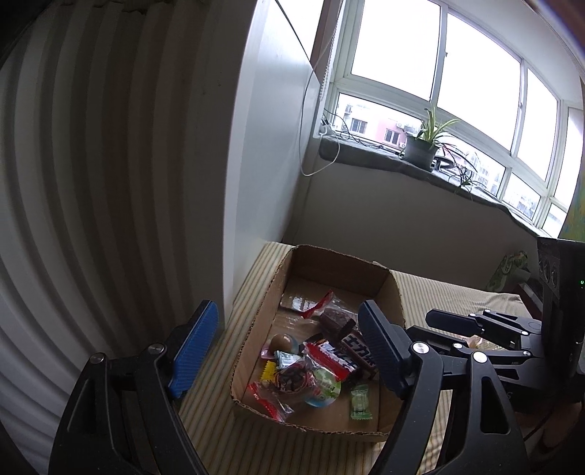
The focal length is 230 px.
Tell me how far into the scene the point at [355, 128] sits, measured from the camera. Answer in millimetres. Approximately 1332 mm
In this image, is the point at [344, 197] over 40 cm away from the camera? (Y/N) Y
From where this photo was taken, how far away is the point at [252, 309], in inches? Approximately 12.0 in
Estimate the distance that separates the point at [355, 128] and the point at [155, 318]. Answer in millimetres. Approximately 1522 mm
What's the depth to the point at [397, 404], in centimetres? Approximately 16.6 cm
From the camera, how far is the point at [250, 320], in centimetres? Approximately 28.8 cm
